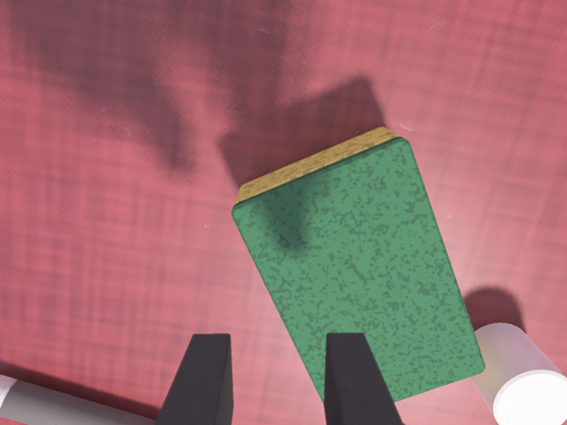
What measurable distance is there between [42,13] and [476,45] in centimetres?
16.0

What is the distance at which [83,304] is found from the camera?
7.75 inches

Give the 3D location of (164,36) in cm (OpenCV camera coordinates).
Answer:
(-4.4, -6.5, 16.2)

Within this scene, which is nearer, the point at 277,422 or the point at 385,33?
the point at 385,33

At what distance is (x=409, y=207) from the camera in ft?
0.485

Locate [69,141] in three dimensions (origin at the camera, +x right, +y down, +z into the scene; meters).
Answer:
(-0.085, -0.028, 0.174)

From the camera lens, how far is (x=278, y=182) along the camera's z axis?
154 millimetres

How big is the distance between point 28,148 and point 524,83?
0.643ft

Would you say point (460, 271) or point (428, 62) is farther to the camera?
point (460, 271)

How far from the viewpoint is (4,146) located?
0.175m

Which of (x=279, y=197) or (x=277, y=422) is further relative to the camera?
(x=277, y=422)

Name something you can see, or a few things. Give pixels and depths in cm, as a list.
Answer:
- cylinder (519, 378): 16.7 cm
- sponge (361, 262): 15.4 cm
- marker (57, 407): 19.9 cm

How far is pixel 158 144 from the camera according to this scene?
175 mm

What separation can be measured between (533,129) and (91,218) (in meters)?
0.183

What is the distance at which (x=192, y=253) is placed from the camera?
189 mm

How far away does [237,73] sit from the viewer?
0.166 metres

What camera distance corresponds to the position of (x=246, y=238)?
0.496ft

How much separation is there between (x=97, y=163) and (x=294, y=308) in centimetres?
9.8
